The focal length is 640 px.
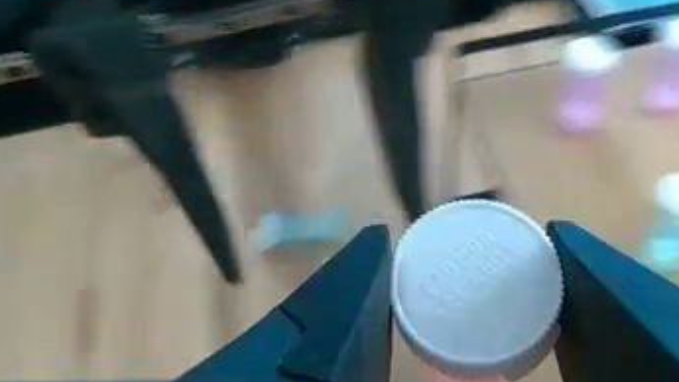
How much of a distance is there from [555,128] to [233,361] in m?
0.358

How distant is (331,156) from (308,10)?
0.391 meters

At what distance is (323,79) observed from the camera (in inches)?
25.26

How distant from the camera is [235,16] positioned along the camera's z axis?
0.188 meters

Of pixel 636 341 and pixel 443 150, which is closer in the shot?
pixel 636 341

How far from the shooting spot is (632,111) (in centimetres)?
38.3

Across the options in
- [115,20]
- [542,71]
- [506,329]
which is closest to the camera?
[506,329]

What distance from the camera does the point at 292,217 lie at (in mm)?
535

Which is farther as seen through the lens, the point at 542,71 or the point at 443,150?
the point at 443,150

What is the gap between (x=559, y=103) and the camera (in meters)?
0.397

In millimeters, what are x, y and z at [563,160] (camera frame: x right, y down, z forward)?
(136, -18, 374)

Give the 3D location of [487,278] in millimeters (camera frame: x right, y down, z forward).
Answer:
(22, 13, 92)

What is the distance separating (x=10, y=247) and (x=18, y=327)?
7.8cm

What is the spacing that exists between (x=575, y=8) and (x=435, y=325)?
25.70 inches

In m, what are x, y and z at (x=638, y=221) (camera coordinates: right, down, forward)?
(0.167, 0.017, 0.340)

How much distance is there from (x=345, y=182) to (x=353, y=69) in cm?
14.0

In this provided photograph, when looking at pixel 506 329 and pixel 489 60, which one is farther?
pixel 489 60

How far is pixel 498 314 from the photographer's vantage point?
3.53 inches

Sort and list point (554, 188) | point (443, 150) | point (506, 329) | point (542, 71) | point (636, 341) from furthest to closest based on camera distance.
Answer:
point (443, 150) > point (542, 71) > point (554, 188) > point (506, 329) > point (636, 341)

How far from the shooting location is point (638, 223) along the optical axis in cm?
34.0

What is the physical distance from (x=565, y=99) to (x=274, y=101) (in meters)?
0.323

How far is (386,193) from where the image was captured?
1.817 feet

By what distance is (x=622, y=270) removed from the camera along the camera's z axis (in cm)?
8.3
